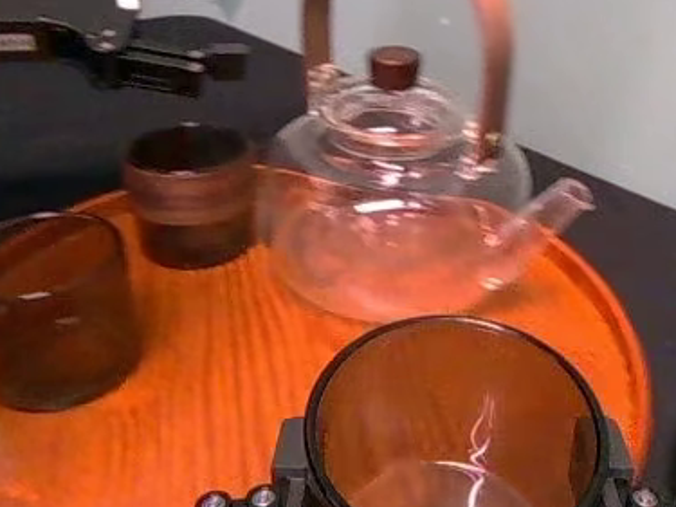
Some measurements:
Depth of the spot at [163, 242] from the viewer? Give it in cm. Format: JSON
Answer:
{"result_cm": 39.9}
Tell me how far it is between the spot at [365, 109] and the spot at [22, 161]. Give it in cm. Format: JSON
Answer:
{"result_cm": 31.4}
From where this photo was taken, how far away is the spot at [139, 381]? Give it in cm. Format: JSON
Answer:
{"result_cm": 33.1}
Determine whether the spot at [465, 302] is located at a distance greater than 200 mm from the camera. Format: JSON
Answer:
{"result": true}
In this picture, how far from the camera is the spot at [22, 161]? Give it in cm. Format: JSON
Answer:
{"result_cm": 54.5}
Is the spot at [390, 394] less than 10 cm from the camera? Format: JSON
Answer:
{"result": false}
